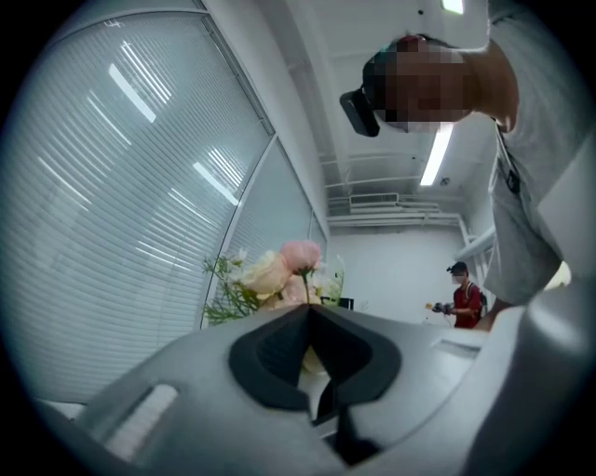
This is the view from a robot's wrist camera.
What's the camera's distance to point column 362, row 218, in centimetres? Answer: 269.4 cm
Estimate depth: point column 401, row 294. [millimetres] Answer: 2172 mm
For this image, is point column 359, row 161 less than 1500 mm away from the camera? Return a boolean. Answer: false
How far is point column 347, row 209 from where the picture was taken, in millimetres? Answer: 3040 mm
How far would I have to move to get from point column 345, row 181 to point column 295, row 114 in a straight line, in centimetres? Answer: 152.8 cm
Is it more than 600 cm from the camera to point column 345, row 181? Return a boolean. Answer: false
